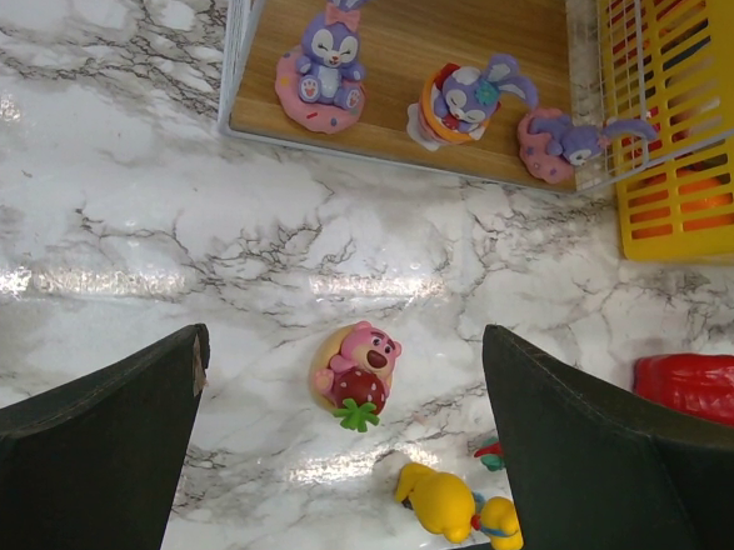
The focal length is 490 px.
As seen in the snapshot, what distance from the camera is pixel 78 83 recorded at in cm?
29.1

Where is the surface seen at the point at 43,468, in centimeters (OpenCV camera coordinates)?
(-5.0, 3.0, 7.4)

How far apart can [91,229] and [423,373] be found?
0.771 feet

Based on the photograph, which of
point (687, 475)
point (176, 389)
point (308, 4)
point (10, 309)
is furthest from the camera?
point (308, 4)

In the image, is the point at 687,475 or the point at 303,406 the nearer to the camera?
the point at 687,475

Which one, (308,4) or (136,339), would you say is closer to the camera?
(136,339)

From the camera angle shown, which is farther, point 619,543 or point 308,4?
point 308,4

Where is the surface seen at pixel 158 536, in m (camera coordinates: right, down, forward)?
(-0.049, 0.062, 0.114)

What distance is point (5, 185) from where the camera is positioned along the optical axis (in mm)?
270

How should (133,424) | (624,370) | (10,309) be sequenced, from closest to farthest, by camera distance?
1. (133,424)
2. (10,309)
3. (624,370)

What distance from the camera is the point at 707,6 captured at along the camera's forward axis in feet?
1.20

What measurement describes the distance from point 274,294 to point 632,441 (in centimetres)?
27.2

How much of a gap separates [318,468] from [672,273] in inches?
15.22

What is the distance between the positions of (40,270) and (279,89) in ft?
0.58

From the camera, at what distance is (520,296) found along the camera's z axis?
39.8cm

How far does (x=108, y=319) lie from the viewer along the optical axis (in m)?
0.28

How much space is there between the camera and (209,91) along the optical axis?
0.32 m

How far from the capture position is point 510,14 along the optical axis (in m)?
0.42

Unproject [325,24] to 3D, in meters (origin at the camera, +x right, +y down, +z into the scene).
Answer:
(-0.025, -0.149, 0.290)

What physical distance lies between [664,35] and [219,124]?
364 millimetres

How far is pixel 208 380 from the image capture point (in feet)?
0.98

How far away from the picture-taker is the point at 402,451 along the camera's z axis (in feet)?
1.11

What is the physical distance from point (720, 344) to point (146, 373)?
557 mm
